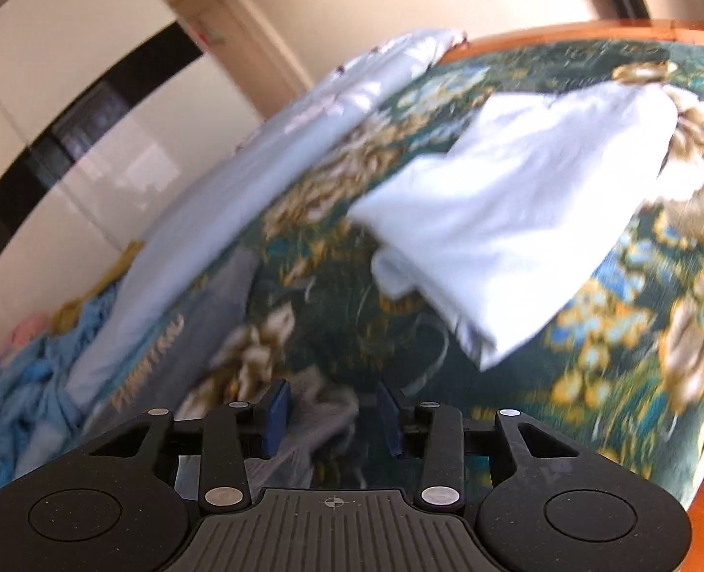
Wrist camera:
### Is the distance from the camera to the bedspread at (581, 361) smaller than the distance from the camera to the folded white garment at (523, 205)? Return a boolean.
true

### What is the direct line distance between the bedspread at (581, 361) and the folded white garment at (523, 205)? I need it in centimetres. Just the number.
9.7

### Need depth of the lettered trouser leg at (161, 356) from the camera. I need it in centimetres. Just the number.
37.8

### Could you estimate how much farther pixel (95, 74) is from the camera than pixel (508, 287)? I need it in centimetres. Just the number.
112.5

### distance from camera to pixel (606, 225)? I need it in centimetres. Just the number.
17.2

